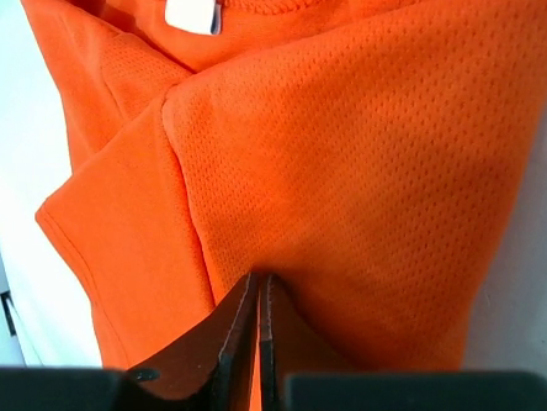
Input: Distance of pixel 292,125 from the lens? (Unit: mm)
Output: 112
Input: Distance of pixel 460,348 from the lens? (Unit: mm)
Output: 109
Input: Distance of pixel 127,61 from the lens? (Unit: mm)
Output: 172
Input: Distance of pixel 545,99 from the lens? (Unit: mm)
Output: 81
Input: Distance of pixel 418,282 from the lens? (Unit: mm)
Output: 104
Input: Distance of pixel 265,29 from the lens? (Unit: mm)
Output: 129
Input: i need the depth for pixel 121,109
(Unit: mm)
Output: 182
